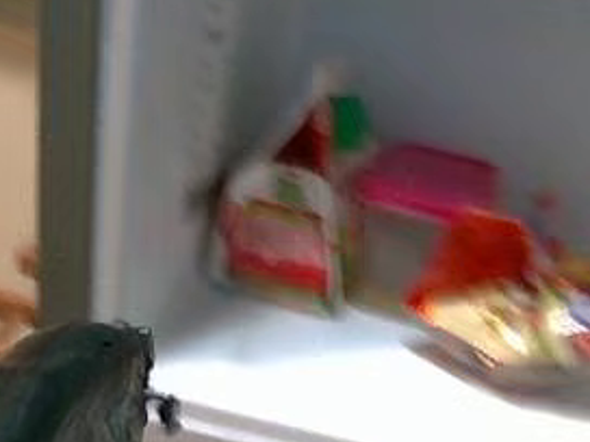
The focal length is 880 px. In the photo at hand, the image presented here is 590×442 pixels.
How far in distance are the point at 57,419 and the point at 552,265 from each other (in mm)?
357

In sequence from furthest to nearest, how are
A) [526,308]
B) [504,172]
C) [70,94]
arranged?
[504,172]
[526,308]
[70,94]

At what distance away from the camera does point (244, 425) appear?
0.354 metres

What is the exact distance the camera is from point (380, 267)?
41.9 centimetres

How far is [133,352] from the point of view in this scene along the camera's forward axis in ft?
0.314

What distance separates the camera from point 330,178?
1.332 feet

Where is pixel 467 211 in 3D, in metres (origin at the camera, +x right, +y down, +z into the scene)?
(0.075, -0.004, 0.371)

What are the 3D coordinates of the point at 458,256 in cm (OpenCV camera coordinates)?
(7.3, 1.6, 38.0)

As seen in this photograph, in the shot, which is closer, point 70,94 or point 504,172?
point 70,94

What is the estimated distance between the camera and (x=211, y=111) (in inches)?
15.54

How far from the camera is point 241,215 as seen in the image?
414 millimetres

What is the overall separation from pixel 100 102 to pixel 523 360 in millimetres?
201

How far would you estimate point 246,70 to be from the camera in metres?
0.426

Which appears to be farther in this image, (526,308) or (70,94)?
(526,308)

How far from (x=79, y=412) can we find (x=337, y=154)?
337 mm

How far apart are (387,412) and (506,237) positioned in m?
0.093

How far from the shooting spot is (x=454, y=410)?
1.207ft

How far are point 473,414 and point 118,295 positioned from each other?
15.7 centimetres

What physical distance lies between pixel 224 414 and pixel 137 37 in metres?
0.151

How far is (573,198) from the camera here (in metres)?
0.473

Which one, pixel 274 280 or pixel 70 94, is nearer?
pixel 70 94

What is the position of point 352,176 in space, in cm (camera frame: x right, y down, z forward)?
(2.8, -2.1, 41.8)

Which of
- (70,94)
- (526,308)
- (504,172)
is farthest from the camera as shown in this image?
(504,172)
